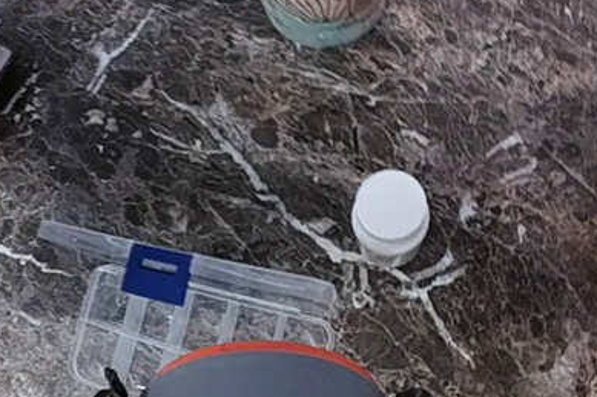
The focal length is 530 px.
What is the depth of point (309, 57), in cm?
30.0
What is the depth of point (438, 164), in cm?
26.2
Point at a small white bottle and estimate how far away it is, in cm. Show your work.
Location: (390, 212)
Edge pixels: (352, 217), (428, 217)
Size in pixels = 428 − 352 = 76 px
Actual size ≈ 3.0 cm
Depth = focal length × actual size ÷ size in pixels = 530 × 3.0 ÷ 76 = 20.9 cm
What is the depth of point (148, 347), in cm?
25.8
